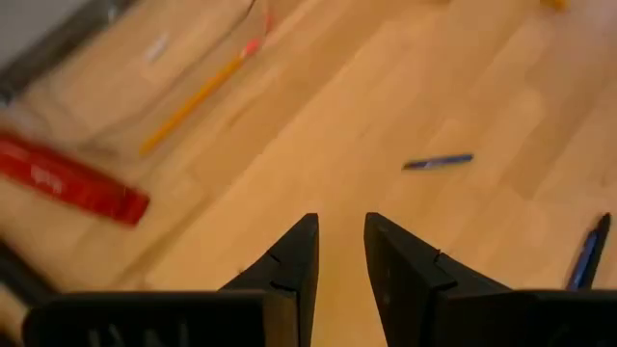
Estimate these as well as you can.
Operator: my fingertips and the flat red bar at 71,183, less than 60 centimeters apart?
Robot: yep
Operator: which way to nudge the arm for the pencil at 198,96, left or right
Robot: Going by the photo, left.
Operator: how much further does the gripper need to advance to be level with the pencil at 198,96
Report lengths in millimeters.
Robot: Around 274 millimeters forward.
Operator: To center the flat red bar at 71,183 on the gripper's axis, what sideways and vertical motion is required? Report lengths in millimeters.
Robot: It's 226 millimeters left and 45 millimeters down.
